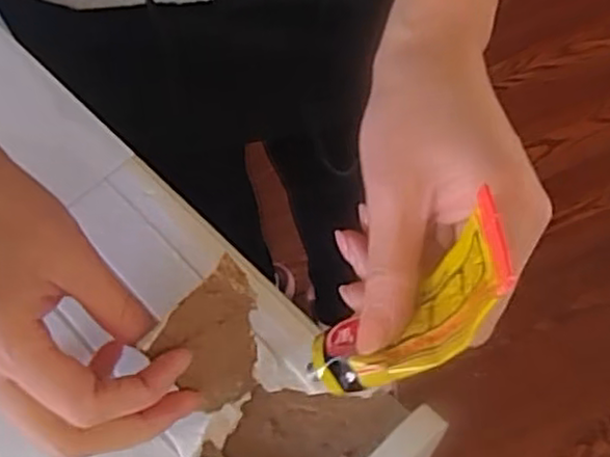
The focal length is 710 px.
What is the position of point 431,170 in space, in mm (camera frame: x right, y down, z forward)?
(45, -20, 252)

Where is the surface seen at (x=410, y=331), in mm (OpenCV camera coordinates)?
(39, 38, 259)

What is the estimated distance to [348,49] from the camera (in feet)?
1.732

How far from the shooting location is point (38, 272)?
0.860 feet

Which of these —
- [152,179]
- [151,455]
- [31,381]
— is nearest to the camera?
[31,381]

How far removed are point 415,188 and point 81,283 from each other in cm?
13.1

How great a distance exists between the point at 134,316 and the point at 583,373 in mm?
967

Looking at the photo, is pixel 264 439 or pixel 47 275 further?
pixel 264 439

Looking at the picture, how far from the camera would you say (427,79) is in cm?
26.3

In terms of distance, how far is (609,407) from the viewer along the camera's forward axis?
1.045 meters

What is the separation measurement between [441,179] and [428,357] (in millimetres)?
63

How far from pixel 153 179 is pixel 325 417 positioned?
15.4 cm

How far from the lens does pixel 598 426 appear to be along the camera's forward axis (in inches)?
40.61

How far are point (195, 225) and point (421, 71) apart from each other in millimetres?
149

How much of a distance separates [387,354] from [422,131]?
81mm

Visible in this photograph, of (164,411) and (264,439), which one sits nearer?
(164,411)

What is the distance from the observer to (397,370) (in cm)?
25.0

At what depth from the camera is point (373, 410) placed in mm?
312

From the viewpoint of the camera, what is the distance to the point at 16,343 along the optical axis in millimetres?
247

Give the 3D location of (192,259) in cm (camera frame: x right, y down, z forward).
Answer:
(-5.6, 1.5, 35.5)

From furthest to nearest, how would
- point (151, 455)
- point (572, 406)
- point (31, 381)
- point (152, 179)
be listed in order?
1. point (572, 406)
2. point (152, 179)
3. point (151, 455)
4. point (31, 381)

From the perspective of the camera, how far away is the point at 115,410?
25.8 cm

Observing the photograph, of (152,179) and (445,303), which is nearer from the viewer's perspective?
(445,303)
